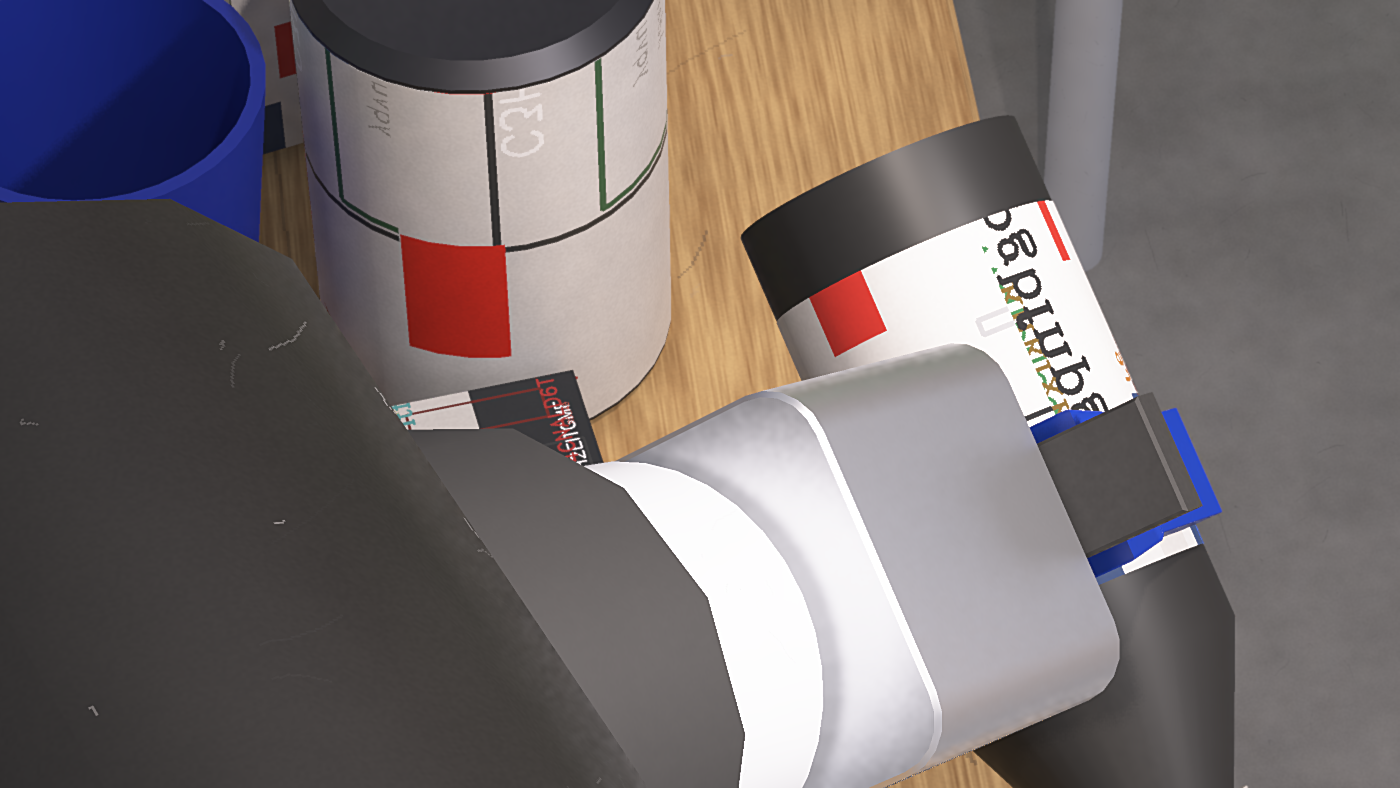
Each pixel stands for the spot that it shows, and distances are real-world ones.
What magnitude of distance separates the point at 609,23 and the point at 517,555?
13.48 inches

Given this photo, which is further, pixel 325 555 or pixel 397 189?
pixel 397 189

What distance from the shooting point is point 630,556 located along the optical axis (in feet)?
1.849

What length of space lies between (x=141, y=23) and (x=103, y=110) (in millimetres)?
25

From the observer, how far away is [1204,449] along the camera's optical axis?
76.82 inches

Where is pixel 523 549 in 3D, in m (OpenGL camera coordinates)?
(-0.021, -0.019, -0.548)

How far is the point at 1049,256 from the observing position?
2.352 feet

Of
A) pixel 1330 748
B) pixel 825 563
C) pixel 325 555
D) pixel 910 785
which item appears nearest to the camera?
pixel 325 555

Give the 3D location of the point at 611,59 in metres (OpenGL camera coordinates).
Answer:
(-0.017, 0.064, -0.879)

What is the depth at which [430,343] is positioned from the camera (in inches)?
36.39

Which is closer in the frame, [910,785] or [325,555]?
[325,555]

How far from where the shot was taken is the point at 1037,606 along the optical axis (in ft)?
2.083

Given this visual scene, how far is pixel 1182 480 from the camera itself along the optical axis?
2.122 ft

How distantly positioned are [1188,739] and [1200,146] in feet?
4.537

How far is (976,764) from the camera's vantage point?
0.893m

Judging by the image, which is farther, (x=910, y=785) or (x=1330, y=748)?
(x=1330, y=748)

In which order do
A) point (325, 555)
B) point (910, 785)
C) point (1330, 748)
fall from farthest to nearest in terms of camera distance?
point (1330, 748), point (910, 785), point (325, 555)

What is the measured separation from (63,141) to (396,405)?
0.292 feet

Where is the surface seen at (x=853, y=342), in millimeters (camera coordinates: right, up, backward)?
(24, 8, -713)

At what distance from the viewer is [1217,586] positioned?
718 mm

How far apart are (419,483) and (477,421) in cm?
38.9

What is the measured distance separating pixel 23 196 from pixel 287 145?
143mm

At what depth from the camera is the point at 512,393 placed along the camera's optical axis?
0.923m
